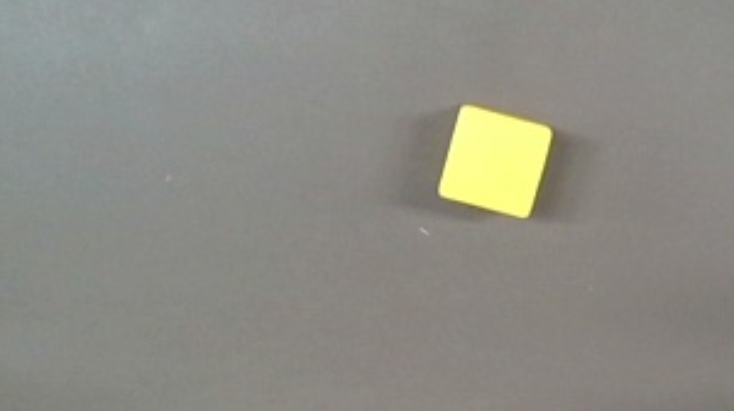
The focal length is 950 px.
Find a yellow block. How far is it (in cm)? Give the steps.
Position in the image: (493, 167)
Edges: (448, 149), (540, 174)
Apparent span = √((540 − 448)² + (174 − 149)²) = 95 px
True span ≈ 5.0 cm
Distance from the camera = focal length × true span ÷ apparent span = 950 × 5.0 ÷ 95 = 50.0 cm
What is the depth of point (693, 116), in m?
0.541
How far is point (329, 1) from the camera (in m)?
0.529
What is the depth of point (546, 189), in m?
0.547
